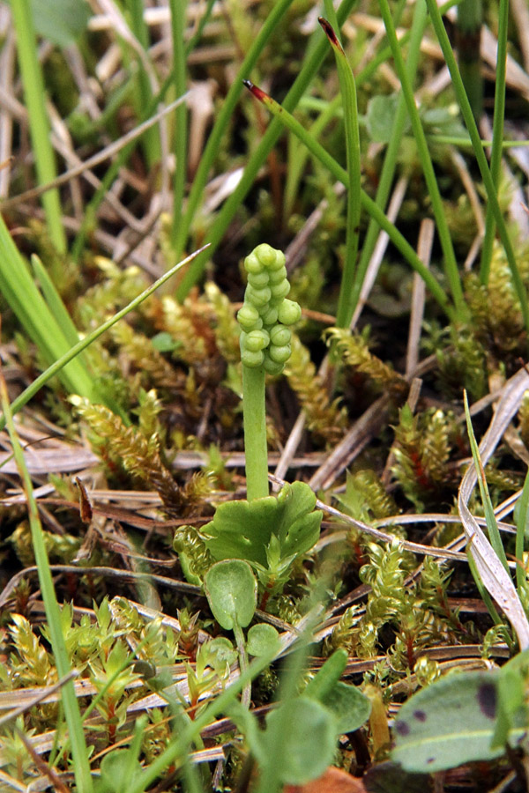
Question: Find the distance between the plant stem at pixel column 255, row 432 and the camera. I need it in centimetres. Round it. Answer in JSON.
Answer: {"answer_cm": 11}

Question: So how long's the green spore-bearing spike at pixel column 262, row 352 (centimetres)? Round it. Answer in JSON.
Answer: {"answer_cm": 2}

